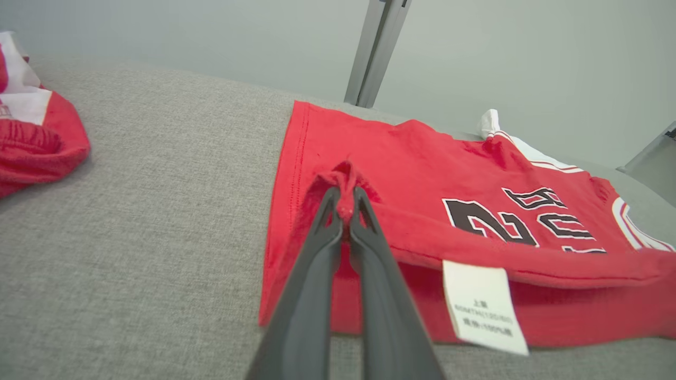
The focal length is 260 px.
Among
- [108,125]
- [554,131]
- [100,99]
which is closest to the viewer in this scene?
[108,125]

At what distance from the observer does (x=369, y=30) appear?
536 mm

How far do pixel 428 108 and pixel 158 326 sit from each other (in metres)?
0.679

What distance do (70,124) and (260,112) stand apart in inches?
5.72

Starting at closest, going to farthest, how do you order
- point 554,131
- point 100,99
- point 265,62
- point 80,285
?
point 80,285
point 100,99
point 265,62
point 554,131

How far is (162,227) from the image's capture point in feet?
0.484

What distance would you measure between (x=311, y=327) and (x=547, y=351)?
17.7 centimetres

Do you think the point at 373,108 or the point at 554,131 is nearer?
the point at 373,108

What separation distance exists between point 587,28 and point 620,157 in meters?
0.554

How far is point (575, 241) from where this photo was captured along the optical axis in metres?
0.213

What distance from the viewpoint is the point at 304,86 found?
60.5 centimetres

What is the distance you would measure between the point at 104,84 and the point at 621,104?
44.10 inches

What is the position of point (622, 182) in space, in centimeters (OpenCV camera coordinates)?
(46.2, 0.1, 39.6)

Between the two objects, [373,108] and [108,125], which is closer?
[108,125]

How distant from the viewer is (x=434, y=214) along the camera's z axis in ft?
0.680

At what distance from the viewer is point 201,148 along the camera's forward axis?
7.92 inches

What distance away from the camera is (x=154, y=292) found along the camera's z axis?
124 millimetres

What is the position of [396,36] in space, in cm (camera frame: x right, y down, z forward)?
(12.4, -31.0, 54.4)

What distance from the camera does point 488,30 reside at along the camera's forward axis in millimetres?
540

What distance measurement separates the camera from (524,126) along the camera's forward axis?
2.330ft

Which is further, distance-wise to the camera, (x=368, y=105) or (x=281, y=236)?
(x=368, y=105)

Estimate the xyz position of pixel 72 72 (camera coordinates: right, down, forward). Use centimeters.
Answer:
(-26.9, -11.1, 24.5)

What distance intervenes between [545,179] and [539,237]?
10.4 cm
